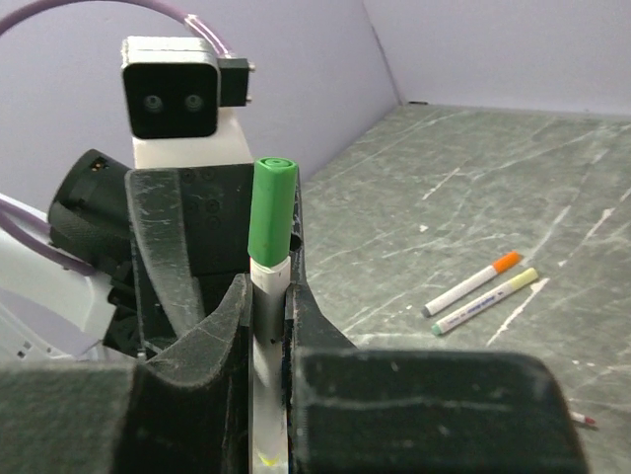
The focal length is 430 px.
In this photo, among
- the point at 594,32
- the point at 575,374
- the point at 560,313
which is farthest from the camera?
the point at 594,32

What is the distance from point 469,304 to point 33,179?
63.5 cm

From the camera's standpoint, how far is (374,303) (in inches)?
21.04

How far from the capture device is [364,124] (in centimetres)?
91.6

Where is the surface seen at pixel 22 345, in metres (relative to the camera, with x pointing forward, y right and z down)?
(0.391, -0.279, 0.103)

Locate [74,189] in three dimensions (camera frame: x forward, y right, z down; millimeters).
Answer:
(243, -142, -28)

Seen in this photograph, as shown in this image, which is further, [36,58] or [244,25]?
[244,25]

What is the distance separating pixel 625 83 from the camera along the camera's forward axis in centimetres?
57.1

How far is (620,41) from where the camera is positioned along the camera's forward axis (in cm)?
54.0

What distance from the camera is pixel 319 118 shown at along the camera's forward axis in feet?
2.81

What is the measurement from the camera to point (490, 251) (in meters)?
0.51

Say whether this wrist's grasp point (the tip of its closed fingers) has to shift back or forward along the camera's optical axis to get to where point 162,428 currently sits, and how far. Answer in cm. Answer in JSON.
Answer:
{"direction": "back", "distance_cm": 11.2}

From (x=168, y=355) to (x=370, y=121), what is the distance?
0.90 metres

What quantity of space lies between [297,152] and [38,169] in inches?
17.67

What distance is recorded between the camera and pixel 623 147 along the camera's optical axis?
540 millimetres

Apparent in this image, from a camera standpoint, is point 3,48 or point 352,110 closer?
point 3,48

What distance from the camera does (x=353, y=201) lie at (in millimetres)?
725

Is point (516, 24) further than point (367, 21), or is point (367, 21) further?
point (367, 21)

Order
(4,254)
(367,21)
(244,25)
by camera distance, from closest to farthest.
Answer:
1. (4,254)
2. (244,25)
3. (367,21)

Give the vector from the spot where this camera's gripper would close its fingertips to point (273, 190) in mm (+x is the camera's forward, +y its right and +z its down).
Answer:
(-32, 2, -31)

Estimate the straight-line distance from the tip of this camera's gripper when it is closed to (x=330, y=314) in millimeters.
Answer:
415

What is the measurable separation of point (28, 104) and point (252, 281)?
64.5 cm

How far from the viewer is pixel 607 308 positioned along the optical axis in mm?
401

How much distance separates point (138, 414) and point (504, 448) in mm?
27

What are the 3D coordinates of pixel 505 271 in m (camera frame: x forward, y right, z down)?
(0.484, 0.210, 0.038)

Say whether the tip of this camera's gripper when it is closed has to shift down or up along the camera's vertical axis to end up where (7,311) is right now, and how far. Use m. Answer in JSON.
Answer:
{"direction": "down", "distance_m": 0.052}

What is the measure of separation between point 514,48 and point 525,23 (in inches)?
1.79
